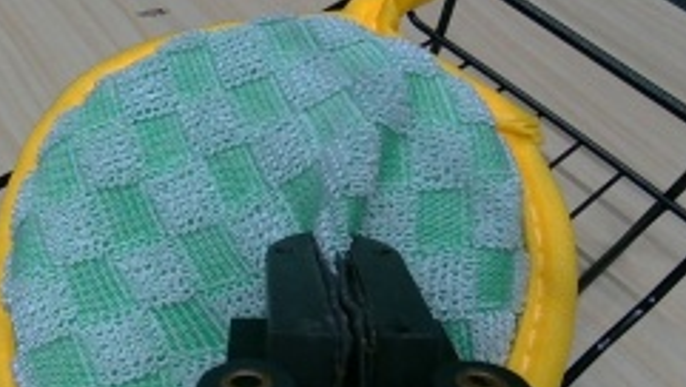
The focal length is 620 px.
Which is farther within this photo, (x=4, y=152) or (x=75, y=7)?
(x=75, y=7)

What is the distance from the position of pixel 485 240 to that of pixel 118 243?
0.264 ft

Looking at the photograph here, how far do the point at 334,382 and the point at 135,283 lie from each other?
0.066 metres

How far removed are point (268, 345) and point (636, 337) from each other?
0.191 meters

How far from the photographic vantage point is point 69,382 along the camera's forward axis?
118mm

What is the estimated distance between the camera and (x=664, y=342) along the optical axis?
228 mm

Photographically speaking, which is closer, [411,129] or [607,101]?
[411,129]

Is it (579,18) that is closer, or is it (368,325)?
(368,325)

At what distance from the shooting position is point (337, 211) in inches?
4.82

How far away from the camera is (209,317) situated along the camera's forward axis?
120 mm

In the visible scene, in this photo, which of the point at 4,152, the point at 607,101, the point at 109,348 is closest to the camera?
the point at 109,348

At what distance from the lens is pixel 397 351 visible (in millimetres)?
76

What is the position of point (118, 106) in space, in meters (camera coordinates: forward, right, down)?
(0.159, -0.059, -0.023)

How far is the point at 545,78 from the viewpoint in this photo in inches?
12.08

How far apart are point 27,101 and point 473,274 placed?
221 millimetres

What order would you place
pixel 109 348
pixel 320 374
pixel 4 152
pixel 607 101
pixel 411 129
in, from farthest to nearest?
pixel 607 101
pixel 4 152
pixel 411 129
pixel 109 348
pixel 320 374

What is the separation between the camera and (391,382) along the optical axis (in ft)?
0.250

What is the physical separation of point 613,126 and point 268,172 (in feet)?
0.681

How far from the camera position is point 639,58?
12.64 inches

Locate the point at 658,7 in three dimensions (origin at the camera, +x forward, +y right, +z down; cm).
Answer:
(34.7, 16.1, -9.5)

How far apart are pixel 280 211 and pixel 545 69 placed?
22.0 centimetres

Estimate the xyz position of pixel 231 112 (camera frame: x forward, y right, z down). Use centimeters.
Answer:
(15.2, -2.7, -2.0)

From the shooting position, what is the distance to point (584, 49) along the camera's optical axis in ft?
0.724
